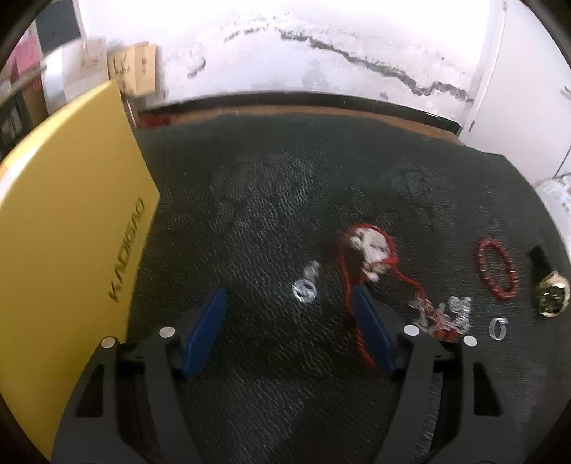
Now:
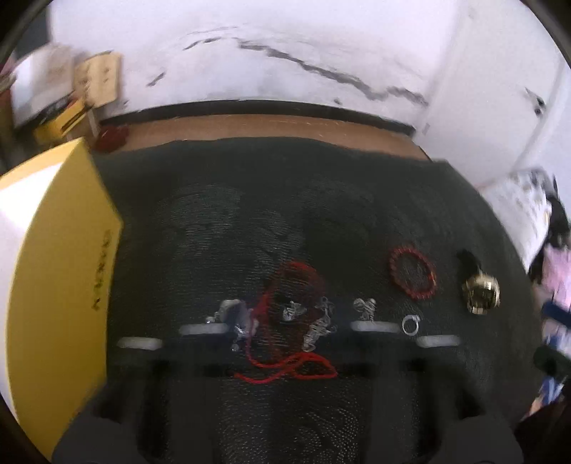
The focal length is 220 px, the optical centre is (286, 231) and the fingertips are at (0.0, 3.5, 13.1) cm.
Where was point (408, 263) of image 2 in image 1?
[493, 259]
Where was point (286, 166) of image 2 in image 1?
[359, 142]
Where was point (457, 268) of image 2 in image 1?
[530, 268]
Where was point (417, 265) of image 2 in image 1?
[500, 261]
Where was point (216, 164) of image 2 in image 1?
[279, 135]
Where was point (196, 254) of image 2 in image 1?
[260, 233]
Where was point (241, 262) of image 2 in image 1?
[319, 246]
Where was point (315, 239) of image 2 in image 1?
[405, 224]
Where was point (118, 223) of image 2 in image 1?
[155, 192]
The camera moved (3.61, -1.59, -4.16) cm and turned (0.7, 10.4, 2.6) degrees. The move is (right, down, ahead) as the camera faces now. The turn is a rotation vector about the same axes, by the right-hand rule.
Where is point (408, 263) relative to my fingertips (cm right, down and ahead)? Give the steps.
Match in image 1: (493, 259)
Lens distortion: too large to triangulate
Estimated depth ≈ 21.5 cm
Right of the camera ≈ 13.6 cm
Down from the camera ≈ 3.6 cm
From the fingertips = (right, down, depth) − fingertips = (13.6, 3.6, 21.5) − (0.0, 3.5, 13.1) = (13.6, 0.1, 8.4) cm
Between the fingers? no
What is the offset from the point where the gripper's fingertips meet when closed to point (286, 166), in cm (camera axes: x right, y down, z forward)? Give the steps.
Match in image 1: (359, 142)
Lens distortion: too large to triangulate
Estimated depth ≈ 27.8 cm
Right of the camera ≈ 0.0 cm
Down from the camera ≈ -8.5 cm
From the fingertips = (right, down, depth) − fingertips = (0.0, -8.5, 27.8) − (0.0, 3.5, 13.1) = (0.0, -12.0, 14.7) cm
Between the fingers? no
